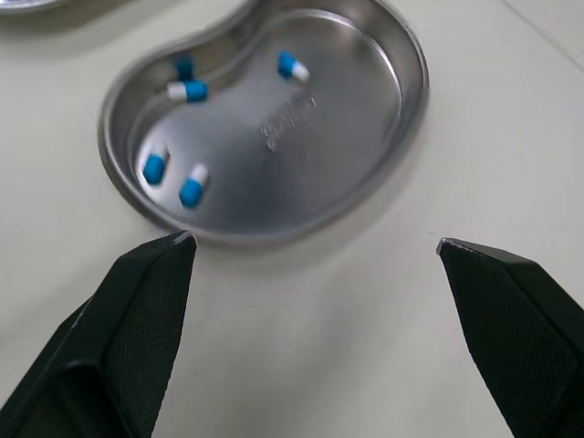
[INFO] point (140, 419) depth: 6.4 cm
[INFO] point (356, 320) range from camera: 15.7 cm
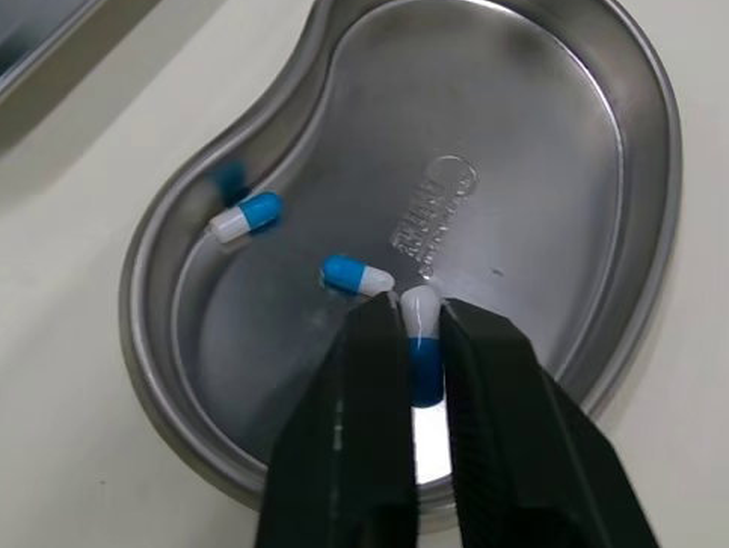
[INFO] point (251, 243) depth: 15.6 cm
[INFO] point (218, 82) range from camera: 17.4 cm
